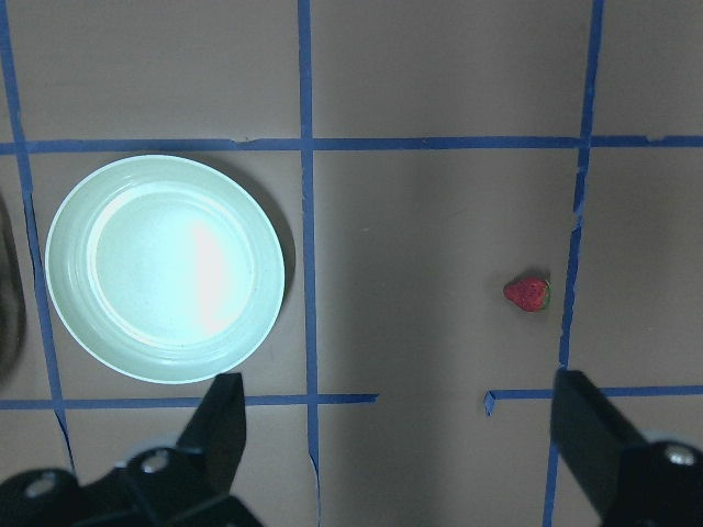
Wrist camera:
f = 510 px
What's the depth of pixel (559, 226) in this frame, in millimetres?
456
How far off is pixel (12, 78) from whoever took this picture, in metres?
0.412
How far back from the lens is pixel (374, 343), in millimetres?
476
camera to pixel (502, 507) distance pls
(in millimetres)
523
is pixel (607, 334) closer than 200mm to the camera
No.
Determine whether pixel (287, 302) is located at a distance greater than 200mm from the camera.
Yes.
